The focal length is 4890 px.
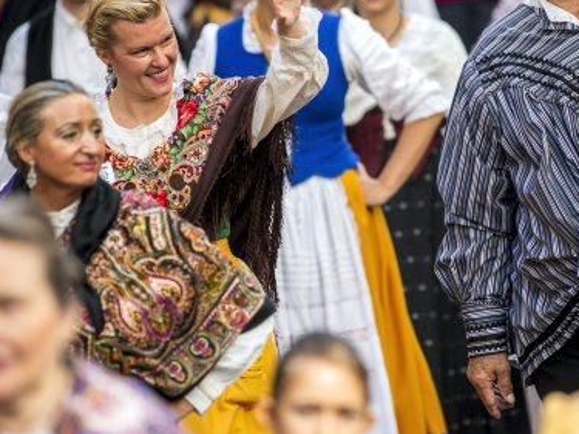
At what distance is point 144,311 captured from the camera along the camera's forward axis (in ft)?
43.4

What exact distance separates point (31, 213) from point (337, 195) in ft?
28.4

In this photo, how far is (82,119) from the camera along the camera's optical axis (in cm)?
1321

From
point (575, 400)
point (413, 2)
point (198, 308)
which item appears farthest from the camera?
point (413, 2)

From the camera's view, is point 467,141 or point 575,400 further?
point 467,141

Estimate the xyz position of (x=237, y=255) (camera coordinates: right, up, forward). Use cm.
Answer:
(-17, -12, 1538)

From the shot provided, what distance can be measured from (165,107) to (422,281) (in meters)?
5.62

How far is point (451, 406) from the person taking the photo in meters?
20.6

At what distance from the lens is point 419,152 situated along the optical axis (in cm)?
1888

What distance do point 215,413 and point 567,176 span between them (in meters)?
1.21

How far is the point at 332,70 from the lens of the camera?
18.2 metres

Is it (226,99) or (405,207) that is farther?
(405,207)

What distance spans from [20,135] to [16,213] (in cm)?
369

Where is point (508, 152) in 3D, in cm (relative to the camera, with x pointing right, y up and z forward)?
(64, 19, 1415)

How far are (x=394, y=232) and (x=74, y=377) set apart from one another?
37.6ft

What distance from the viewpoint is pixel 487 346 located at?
14.2 meters

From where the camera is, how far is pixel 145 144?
1499 centimetres

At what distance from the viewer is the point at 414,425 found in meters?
19.0

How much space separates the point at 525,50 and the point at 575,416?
436cm

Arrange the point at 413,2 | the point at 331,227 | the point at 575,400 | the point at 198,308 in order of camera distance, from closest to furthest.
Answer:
the point at 575,400 → the point at 198,308 → the point at 331,227 → the point at 413,2

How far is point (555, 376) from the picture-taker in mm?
14021

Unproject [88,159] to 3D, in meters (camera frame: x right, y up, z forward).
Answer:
(-0.54, 0.15, 13.13)

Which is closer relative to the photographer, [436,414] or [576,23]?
[576,23]
